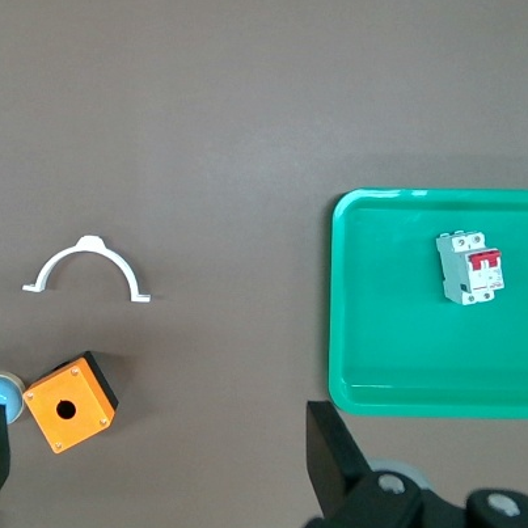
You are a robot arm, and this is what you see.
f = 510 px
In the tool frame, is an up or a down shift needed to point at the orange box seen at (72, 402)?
down
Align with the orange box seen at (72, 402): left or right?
left
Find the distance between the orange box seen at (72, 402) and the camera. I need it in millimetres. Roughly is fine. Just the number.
558
